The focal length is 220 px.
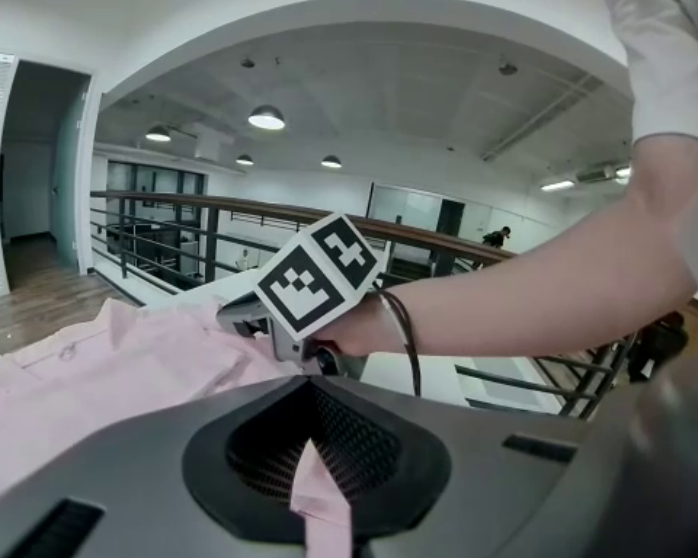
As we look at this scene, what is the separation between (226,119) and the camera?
4.42 m

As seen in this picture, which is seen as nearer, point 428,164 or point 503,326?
point 503,326

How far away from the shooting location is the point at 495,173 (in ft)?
17.68

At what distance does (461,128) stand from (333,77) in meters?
3.15

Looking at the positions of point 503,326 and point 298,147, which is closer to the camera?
point 503,326

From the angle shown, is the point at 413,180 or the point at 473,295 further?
the point at 413,180

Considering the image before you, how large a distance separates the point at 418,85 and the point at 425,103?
67.2 centimetres

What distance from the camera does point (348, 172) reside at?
627.1cm

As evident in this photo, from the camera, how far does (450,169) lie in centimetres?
567.4

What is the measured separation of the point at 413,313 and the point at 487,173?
719.6cm

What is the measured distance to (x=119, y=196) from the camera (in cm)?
131.9

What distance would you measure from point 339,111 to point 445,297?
5.66 metres

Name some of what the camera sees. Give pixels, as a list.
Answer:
- shirt (103, 372)

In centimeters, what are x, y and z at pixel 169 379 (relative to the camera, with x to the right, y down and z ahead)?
(-20.9, 12.5, 19.4)

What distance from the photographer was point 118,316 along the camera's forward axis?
24.0 cm

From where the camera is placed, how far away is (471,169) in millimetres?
5528

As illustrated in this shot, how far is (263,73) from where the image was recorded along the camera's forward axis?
9.090 feet

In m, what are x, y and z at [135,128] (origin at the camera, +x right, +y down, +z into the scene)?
(-4.620, -3.461, 2.876)
